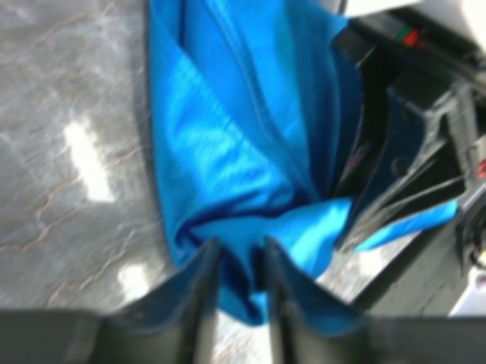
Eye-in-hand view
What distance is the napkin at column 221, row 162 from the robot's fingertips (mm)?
43
